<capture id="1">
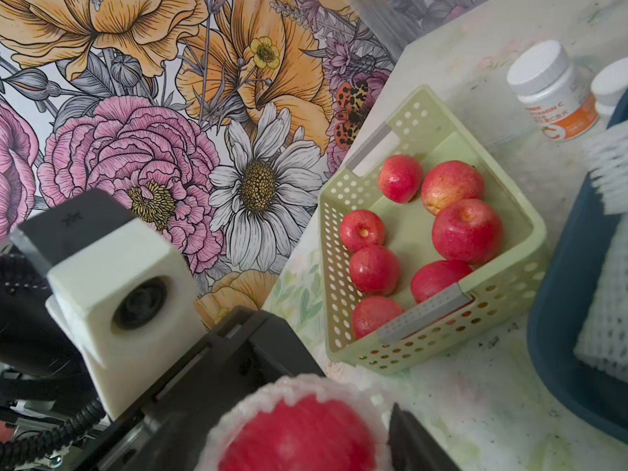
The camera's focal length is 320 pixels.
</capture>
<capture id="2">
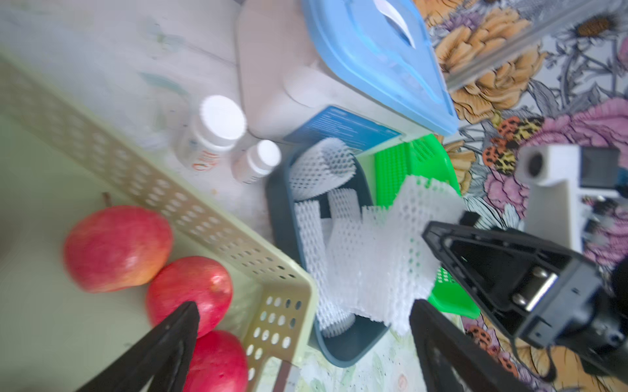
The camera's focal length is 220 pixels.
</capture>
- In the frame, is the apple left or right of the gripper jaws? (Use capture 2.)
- left
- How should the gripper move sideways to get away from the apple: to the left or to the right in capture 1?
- left
